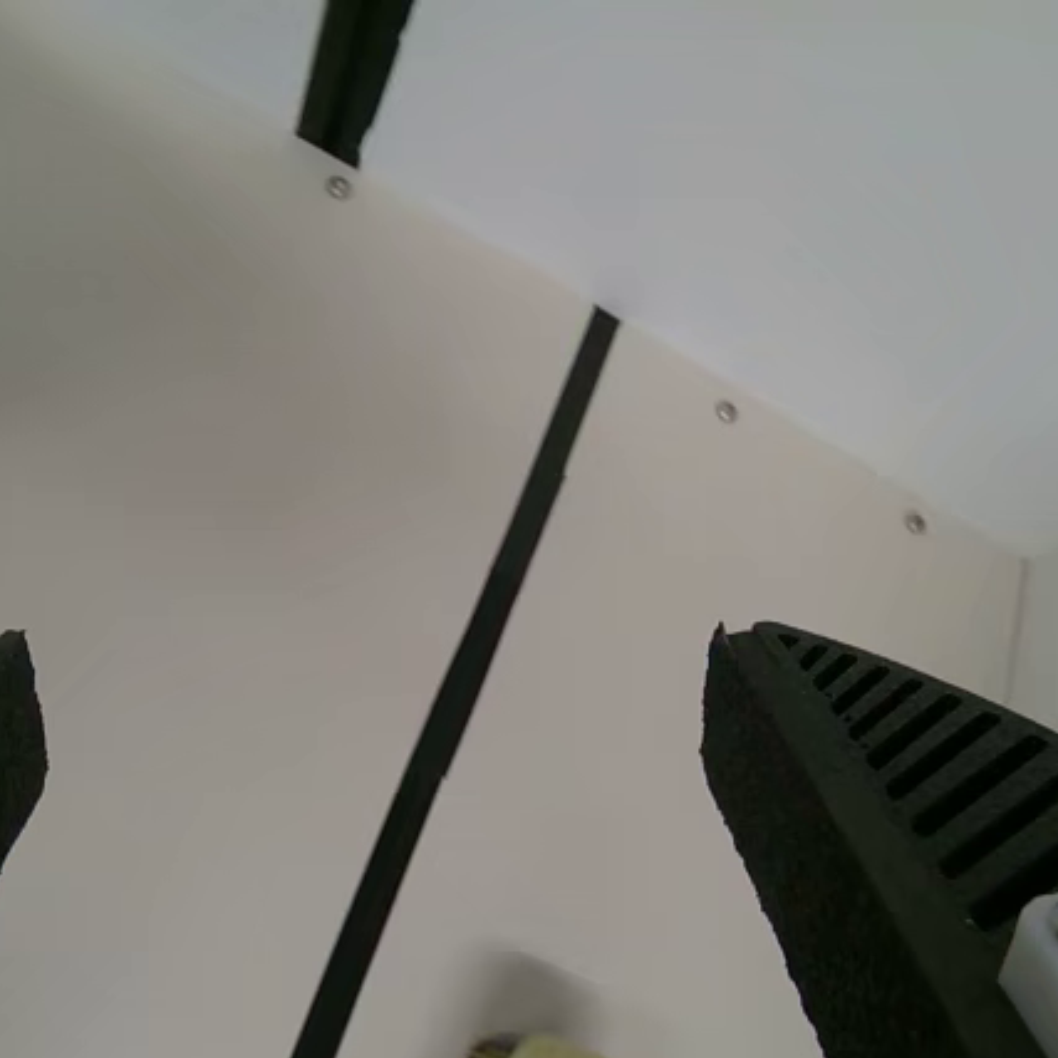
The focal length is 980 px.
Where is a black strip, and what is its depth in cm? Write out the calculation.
Position in the image: (338, 97)
Edge pixels: (314, 62), (385, 84)
Span in pixels = sqrt((385 - 314)^2 + (84 - 62)^2) = 74 px
Physical span: about 3.9 cm
Distance from the camera = focal length * physical span / span in pixels = 980 * 3.9 / 74 = 51.6 cm
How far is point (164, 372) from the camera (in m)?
0.466
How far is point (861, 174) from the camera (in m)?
0.442
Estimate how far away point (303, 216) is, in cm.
52.2
